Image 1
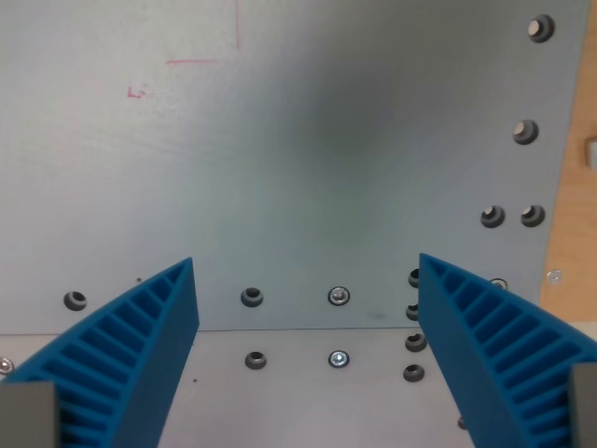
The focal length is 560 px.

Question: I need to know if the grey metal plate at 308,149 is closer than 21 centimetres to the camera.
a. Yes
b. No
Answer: b

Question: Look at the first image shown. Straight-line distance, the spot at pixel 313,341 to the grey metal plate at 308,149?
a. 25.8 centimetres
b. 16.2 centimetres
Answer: b

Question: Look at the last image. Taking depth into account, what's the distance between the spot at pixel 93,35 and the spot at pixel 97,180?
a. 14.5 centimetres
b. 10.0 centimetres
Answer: b

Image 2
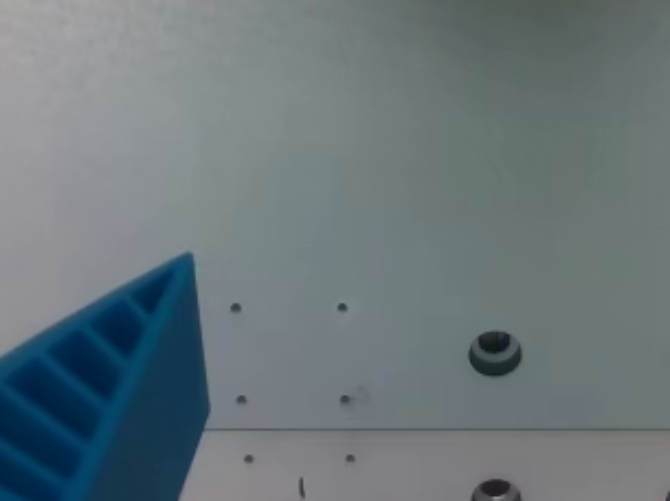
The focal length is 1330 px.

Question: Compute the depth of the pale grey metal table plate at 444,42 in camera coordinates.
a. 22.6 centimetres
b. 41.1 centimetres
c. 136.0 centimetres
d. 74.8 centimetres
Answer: b

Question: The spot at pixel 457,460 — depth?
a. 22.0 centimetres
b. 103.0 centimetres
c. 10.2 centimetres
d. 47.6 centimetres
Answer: d

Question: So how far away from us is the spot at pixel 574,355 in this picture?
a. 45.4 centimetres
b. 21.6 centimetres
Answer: a

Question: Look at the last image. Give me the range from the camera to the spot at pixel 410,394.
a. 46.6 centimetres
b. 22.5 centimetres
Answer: a

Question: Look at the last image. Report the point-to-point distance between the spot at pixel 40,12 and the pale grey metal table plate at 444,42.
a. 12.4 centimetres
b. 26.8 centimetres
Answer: a

